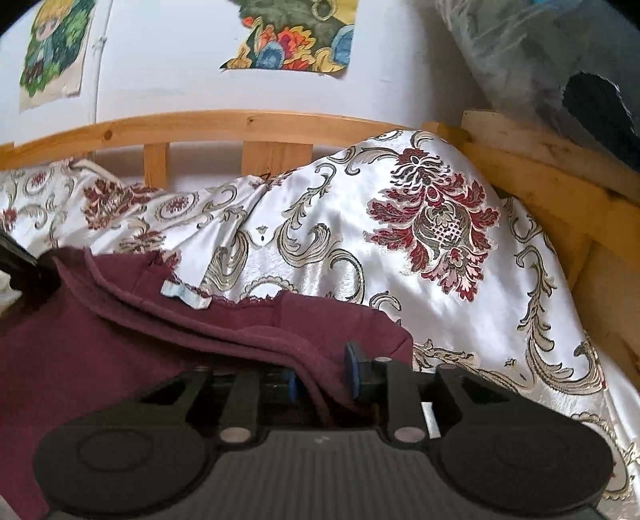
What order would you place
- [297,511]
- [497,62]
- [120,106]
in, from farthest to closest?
[120,106] → [497,62] → [297,511]

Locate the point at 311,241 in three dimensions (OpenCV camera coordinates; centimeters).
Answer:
(-1.3, -3.7, 30.3)

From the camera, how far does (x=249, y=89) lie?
46.2cm

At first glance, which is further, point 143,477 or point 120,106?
point 120,106

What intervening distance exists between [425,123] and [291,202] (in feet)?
1.082

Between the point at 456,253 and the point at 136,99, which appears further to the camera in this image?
the point at 136,99

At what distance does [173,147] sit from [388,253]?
17.15 inches

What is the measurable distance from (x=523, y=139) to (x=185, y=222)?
0.492 meters

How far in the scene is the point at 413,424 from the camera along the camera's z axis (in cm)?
5.9

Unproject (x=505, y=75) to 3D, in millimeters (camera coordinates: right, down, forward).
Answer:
(218, -243, 245)

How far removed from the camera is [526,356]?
0.204 meters

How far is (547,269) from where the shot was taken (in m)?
0.231

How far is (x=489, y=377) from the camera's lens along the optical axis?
19.6 centimetres

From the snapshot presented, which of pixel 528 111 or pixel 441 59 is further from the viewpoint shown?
pixel 441 59

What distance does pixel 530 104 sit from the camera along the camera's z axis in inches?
9.02

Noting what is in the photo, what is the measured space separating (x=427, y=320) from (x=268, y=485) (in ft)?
0.733

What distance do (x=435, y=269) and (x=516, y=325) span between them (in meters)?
0.098

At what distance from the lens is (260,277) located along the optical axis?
28.7 cm

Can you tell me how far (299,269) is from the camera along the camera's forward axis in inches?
11.39

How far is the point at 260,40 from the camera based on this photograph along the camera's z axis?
1.361 feet

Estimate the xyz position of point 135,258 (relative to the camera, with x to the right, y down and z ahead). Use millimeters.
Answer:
(-197, -20, 265)

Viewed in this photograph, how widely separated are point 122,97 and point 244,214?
443mm

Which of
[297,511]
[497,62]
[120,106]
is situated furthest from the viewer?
[120,106]
